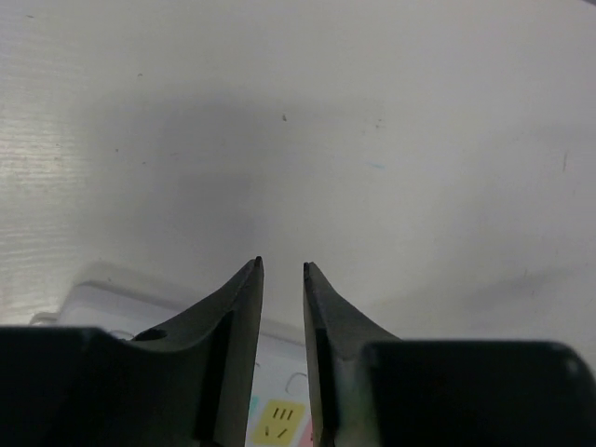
1. Find the distance between the strip near (113,291) and the camera.
[A] 57 cm
[B] 21 cm
[C] 35 cm
B
2. How much larger is the depth of the surface at (327,169) than that of the surface at (141,277)?
[A] 3 cm
[B] 2 cm
[C] 5 cm
[D] 1 cm
C
3. Is the surface at (233,290) or is the surface at (548,40) the farther one from the camera?
[A] the surface at (548,40)
[B] the surface at (233,290)
A
4. Find how much deeper the surface at (242,200) is than the surface at (412,428) in this image.
[A] 11 cm
[B] 20 cm
[C] 69 cm
[D] 37 cm
B
5. Not the pixel distance, the real one: how far is the strip near (113,291) from the surface at (137,220)?
[A] 5 cm
[B] 7 cm
A
6. If I'm looking through this camera, how far away is the surface at (137,220)?
[A] 180 cm
[B] 88 cm
[C] 43 cm
[D] 21 cm
D
7. Tell me how far it is between the surface at (327,169) and the surface at (233,290).
[A] 31 cm
[B] 9 cm
[C] 5 cm
[D] 17 cm
D
